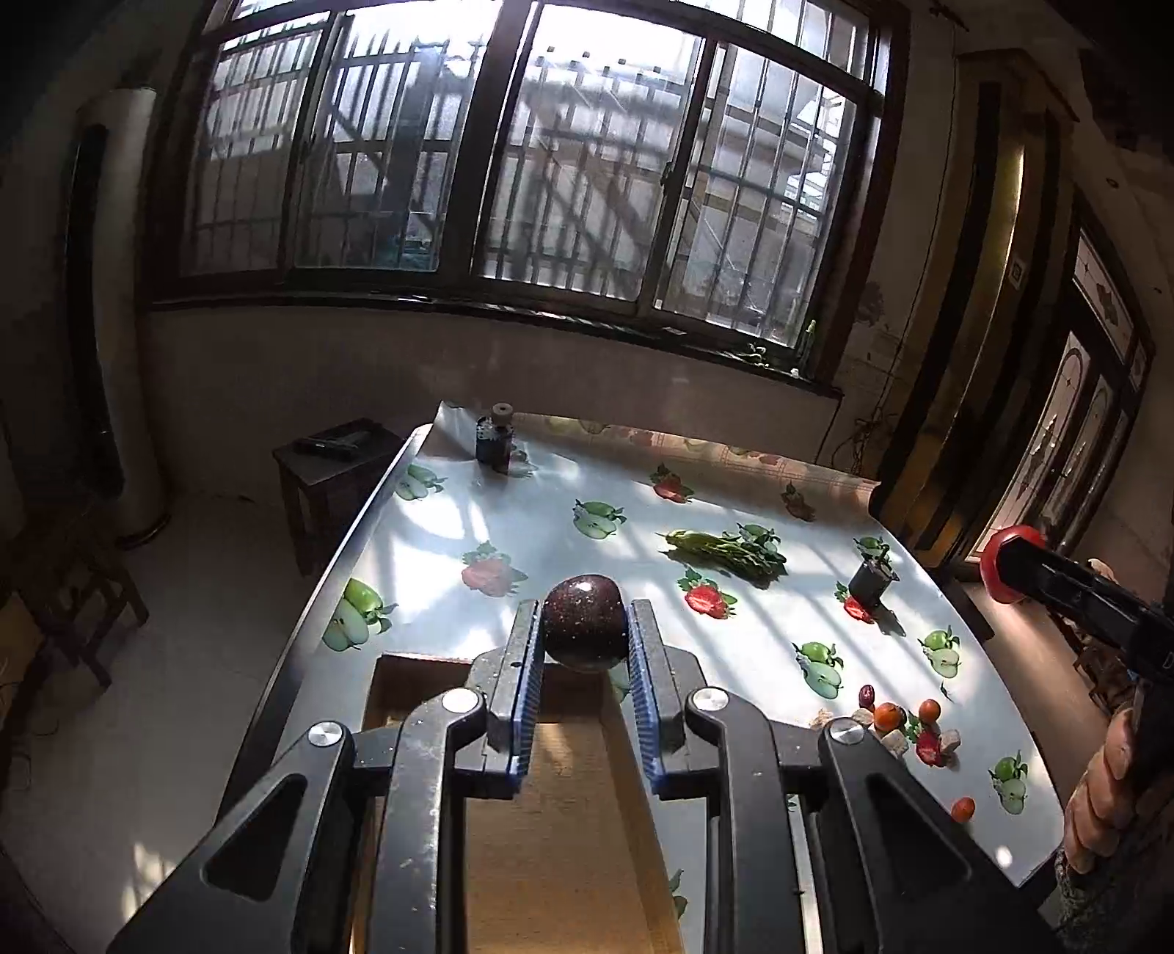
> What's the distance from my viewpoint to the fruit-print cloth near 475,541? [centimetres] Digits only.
54.1
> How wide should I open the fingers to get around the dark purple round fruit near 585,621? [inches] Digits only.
0.9
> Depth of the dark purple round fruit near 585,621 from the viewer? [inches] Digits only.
4.3
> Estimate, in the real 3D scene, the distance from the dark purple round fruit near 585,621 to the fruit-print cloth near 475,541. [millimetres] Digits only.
454
